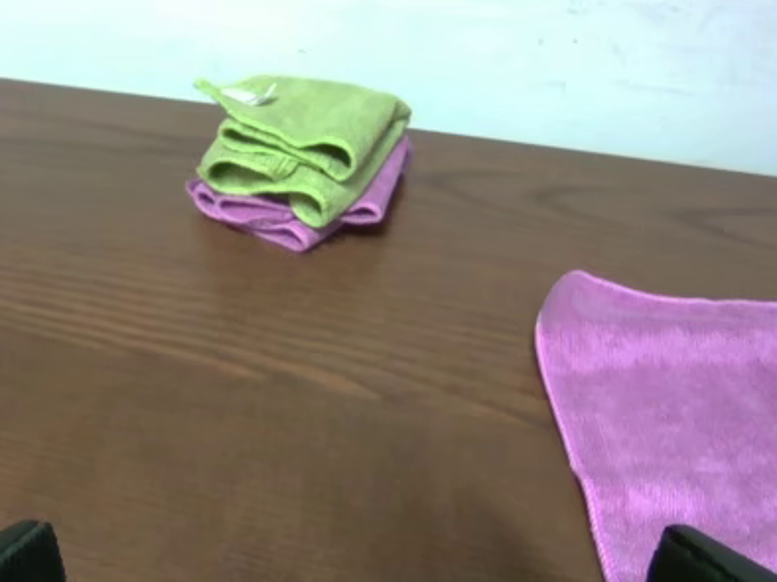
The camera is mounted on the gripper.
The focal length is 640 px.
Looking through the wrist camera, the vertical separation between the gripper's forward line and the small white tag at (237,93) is 1.0 inches up.
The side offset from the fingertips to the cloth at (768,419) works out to 8.7 inches right.
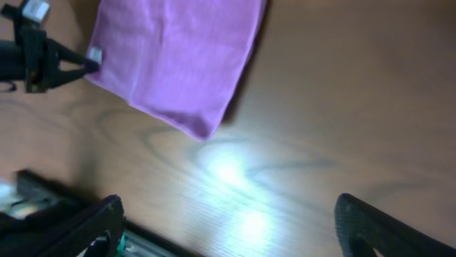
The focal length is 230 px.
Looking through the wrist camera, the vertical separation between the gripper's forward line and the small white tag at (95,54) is 0.8 inches up.
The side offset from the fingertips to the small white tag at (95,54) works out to 9.1 inches left.
